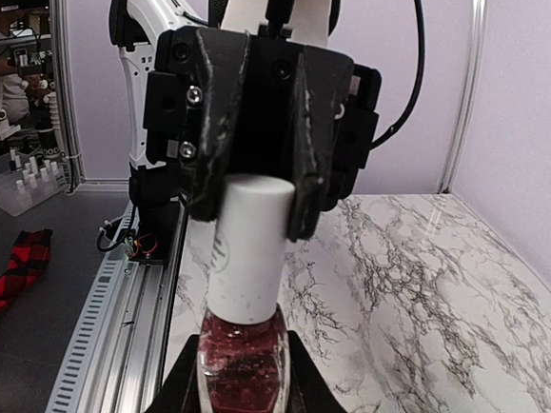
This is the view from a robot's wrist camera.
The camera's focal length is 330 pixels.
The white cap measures 1.5 centimeters across.
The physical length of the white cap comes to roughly 3.1 centimeters.
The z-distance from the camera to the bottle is 6.2 centimeters.
